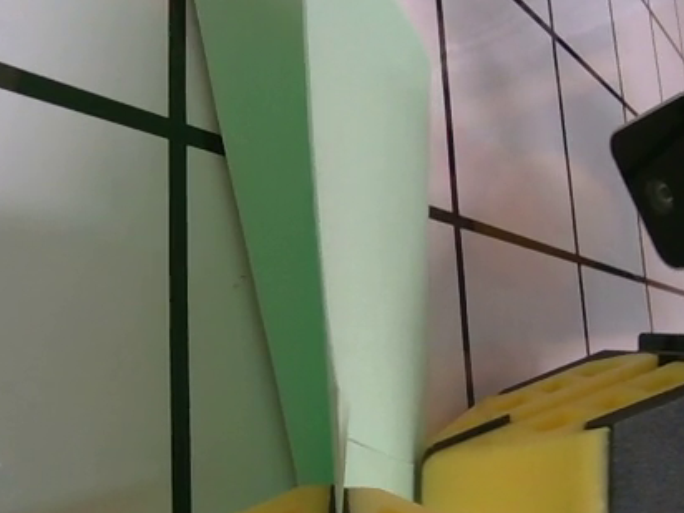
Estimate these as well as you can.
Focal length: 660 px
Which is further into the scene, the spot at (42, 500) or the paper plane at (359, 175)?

The paper plane at (359, 175)

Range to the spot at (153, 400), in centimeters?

About 10.5 centimeters

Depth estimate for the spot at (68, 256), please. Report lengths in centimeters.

About 9.8 centimeters

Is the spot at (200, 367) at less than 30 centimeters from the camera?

Yes

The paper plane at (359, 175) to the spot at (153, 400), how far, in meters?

About 0.072 meters

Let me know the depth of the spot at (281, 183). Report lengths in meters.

About 0.134 meters

